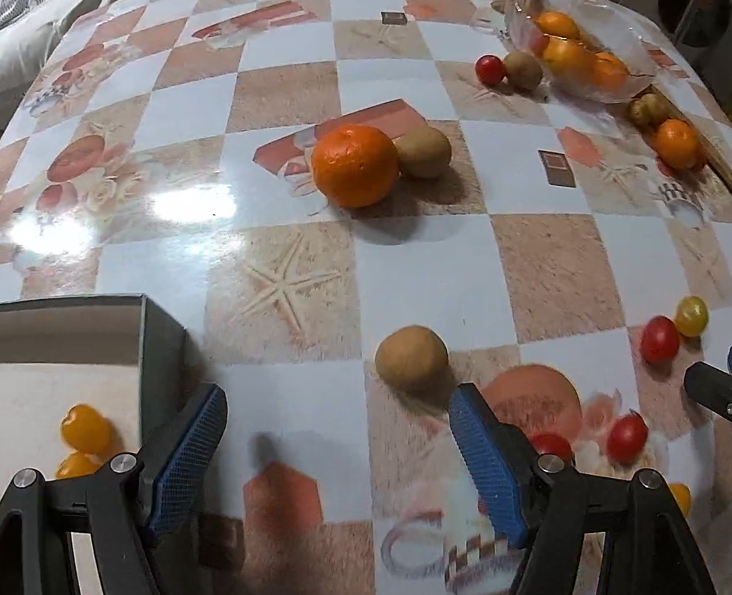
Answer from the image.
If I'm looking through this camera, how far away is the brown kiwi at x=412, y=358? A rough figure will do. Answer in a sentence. I'd say 0.12 m.
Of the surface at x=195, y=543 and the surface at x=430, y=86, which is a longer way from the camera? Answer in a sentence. My answer is the surface at x=430, y=86.
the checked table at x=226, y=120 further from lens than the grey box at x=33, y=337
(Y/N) Y
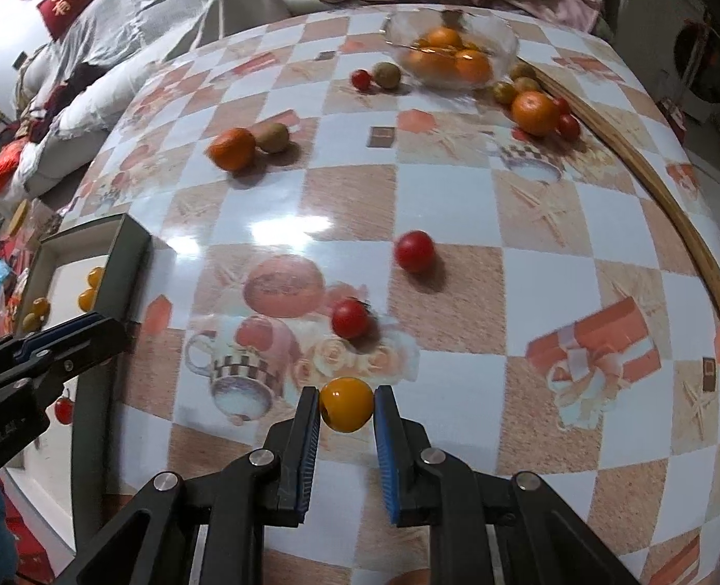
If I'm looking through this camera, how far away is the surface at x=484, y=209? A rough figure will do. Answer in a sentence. I'd say 0.19 m.
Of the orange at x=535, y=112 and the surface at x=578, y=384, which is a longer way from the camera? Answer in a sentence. My answer is the orange at x=535, y=112.
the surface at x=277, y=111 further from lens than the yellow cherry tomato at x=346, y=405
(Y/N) Y
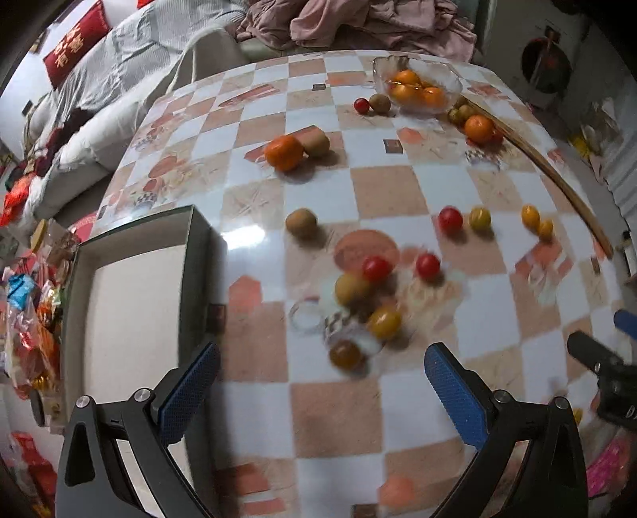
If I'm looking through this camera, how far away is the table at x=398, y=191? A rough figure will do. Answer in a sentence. I'd say 0.22 m.
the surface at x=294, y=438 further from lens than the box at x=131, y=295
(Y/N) N
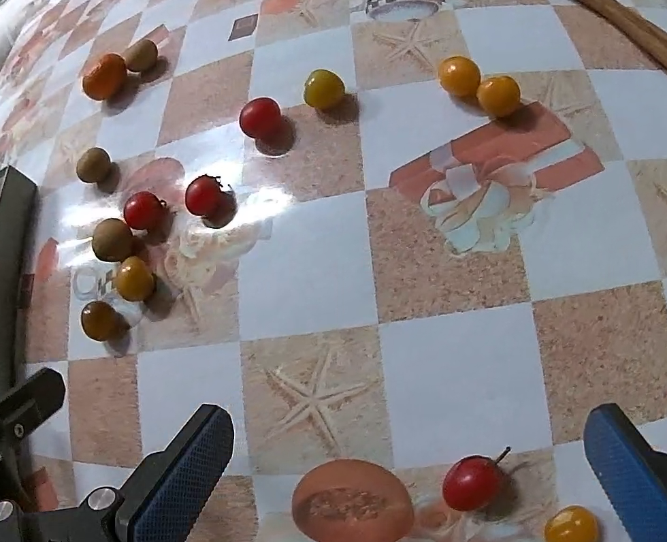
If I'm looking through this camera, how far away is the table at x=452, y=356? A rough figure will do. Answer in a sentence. I'd say 0.17 m.
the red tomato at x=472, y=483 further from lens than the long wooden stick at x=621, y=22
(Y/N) N
